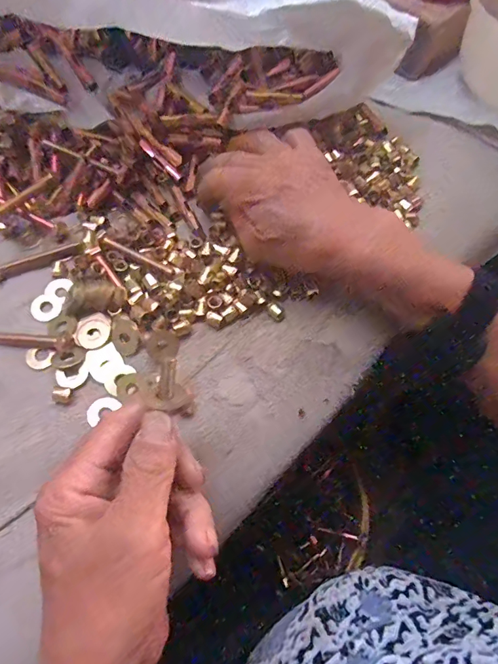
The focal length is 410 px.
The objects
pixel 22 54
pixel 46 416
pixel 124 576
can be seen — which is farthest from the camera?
pixel 22 54

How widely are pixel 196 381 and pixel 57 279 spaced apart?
0.127 meters

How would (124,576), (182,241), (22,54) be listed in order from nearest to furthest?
(124,576)
(182,241)
(22,54)

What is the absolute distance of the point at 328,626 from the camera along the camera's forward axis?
27.8cm

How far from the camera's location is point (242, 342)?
10.88 inches

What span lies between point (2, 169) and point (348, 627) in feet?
1.350

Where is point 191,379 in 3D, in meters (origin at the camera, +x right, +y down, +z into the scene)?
(-0.037, 0.030, 0.264)

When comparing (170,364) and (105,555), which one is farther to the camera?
(170,364)

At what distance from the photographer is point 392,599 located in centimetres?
27.6

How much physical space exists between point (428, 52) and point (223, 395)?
35.5cm

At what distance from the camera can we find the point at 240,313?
0.284m

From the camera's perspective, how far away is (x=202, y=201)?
32.7 centimetres

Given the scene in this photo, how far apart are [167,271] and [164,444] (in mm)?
139

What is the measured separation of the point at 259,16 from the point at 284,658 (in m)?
0.414

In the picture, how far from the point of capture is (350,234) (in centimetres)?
25.7

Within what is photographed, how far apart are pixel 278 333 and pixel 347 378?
5.5 centimetres

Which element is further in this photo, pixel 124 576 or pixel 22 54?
pixel 22 54

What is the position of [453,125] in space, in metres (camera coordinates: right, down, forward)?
(0.176, -0.178, 0.357)

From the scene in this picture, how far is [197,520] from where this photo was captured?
194 millimetres

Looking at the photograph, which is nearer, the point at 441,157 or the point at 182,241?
the point at 182,241

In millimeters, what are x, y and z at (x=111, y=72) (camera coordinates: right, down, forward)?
(-120, -226, 361)

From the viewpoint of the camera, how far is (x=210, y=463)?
242mm

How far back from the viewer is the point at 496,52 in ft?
1.067
